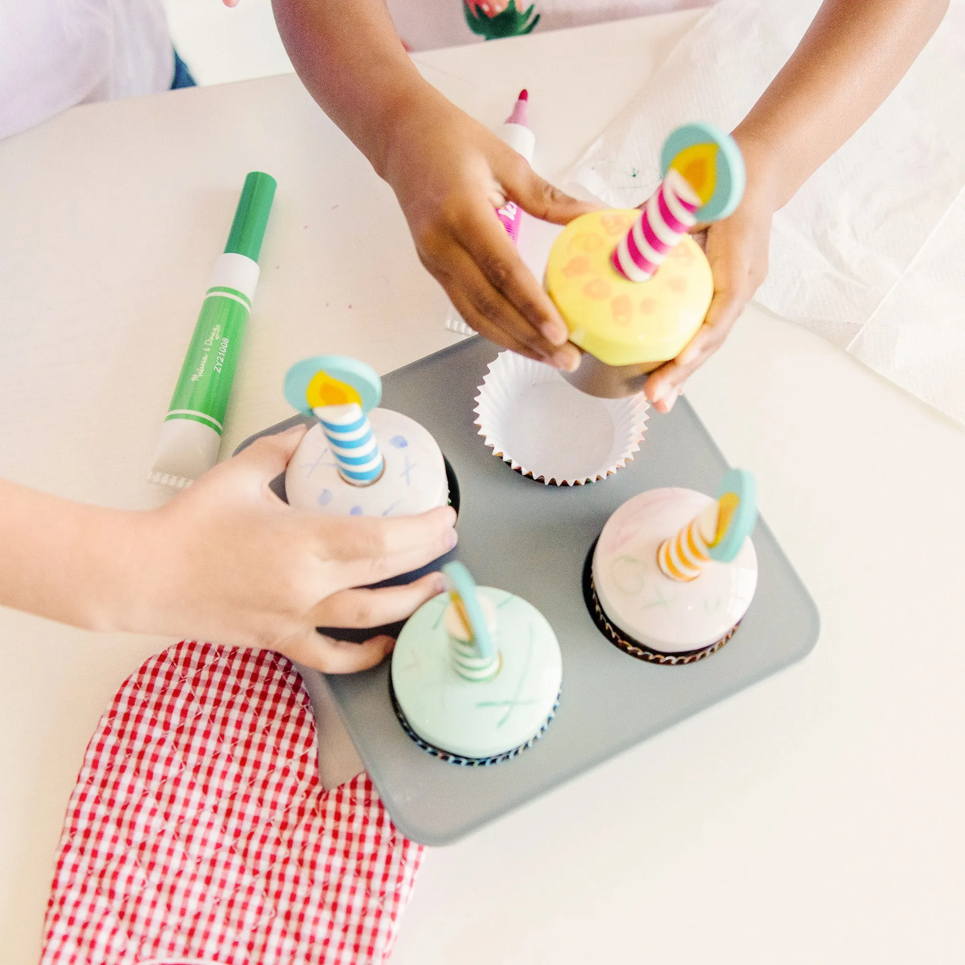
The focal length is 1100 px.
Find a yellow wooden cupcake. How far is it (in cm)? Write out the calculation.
Pixel: (622, 300)
Endpoints: (551, 252), (694, 333)
Size in the image = √((694 − 551)² + (333 − 252)²) = 164 px
Real size ≈ 4.6 cm
Depth = focal length × real size / size in the image = 1100 × 4.6 / 164 = 30.9 cm
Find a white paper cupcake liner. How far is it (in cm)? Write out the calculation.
Pixel: (556, 422)
Endpoints: (476, 395), (635, 451)
Size in the image = √((635 − 476)² + (451 − 395)²) = 169 px
Real size ≈ 6.1 cm
Depth = focal length × real size / size in the image = 1100 × 6.1 / 169 = 39.7 cm
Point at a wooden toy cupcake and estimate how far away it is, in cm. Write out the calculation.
Pixel: (643, 266)
Endpoints: (578, 388), (717, 131)
Size in the image = √((717 − 578)² + (388 − 131)²) = 292 px
Real size ≈ 8.1 cm
Depth = focal length × real size / size in the image = 1100 × 8.1 / 292 = 30.5 cm
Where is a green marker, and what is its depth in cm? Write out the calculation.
Pixel: (214, 347)
Endpoints: (176, 486), (263, 173)
Size in the image = √((263 − 176)² + (486 − 173)²) = 325 px
Real size ≈ 12.1 cm
Depth = focal length × real size / size in the image = 1100 × 12.1 / 325 = 41.0 cm
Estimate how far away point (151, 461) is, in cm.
40.2
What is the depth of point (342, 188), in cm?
45.2
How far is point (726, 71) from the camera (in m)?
0.459
